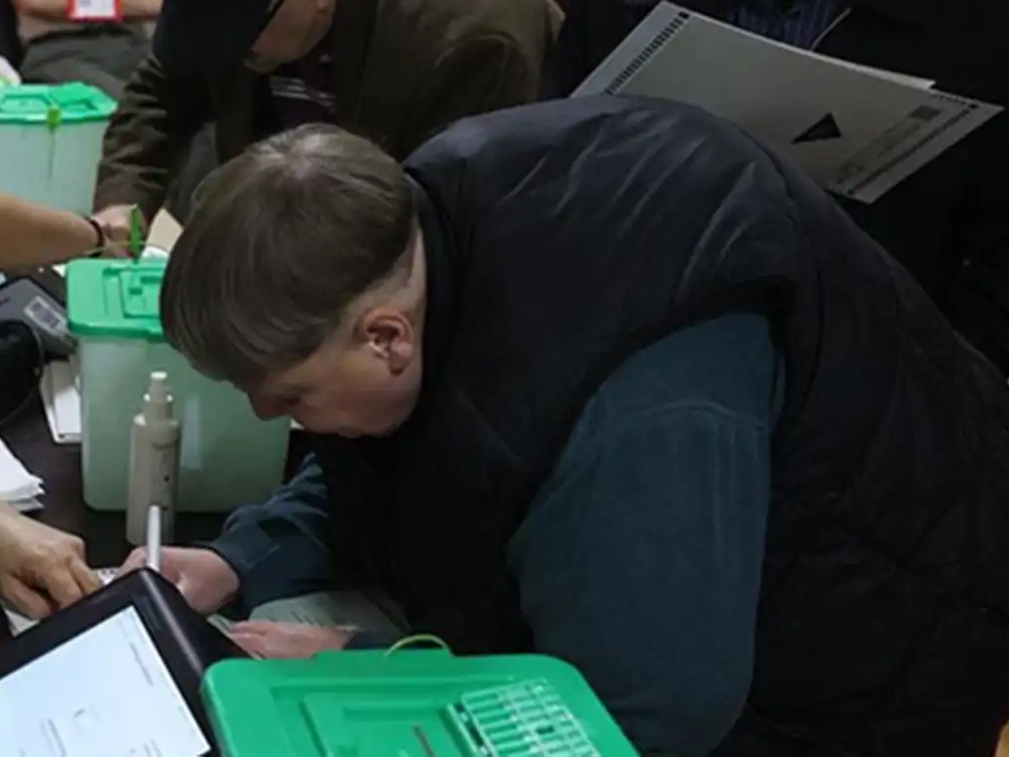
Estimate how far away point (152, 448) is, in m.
1.31
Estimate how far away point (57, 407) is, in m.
1.55
